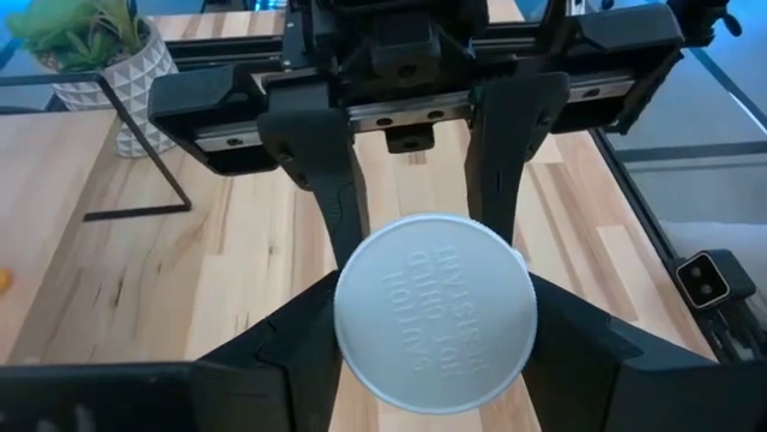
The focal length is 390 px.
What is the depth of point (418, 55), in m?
0.129
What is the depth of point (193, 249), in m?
0.423
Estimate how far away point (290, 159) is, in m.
0.138
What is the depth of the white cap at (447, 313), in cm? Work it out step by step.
Actual span ≈ 4.4 cm
Edges: (334, 313), (536, 313)
Span in pixels = 536 − 334 = 202 px
Distance from the camera = focal length × actual span / span in pixels = 390 × 4.4 / 202 = 8.5 cm
